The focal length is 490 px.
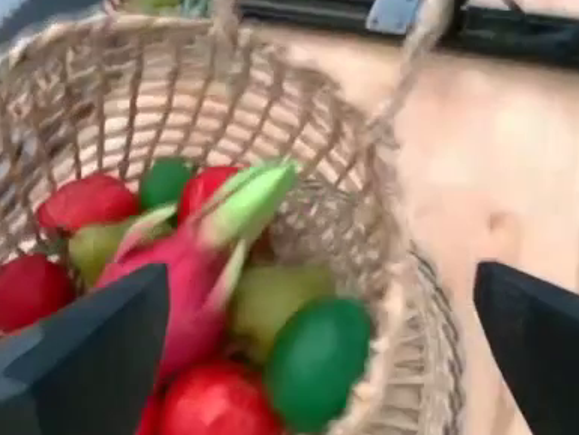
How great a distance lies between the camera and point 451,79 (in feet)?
1.766

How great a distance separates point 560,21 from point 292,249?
0.394m

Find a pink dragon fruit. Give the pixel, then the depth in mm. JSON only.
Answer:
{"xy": [188, 271], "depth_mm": 278}

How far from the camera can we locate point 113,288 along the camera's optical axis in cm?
9.0

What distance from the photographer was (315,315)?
284 millimetres

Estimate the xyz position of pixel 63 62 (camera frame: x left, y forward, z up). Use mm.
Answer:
(140, 294, 96)

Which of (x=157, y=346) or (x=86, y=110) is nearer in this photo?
(x=157, y=346)

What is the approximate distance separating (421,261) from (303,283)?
0.126 m

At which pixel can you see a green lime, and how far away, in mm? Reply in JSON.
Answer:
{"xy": [316, 363], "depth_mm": 266}

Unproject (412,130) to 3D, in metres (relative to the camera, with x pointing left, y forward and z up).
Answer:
(-0.127, 0.505, 0.090)

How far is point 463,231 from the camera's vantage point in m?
0.439

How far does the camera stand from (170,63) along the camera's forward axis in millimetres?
328

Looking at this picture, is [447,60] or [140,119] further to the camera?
[447,60]

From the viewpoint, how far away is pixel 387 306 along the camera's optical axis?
21.2cm

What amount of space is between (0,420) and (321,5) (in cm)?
62.9

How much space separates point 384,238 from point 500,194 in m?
0.261

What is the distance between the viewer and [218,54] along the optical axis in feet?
1.007

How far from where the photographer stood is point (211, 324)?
0.942 feet
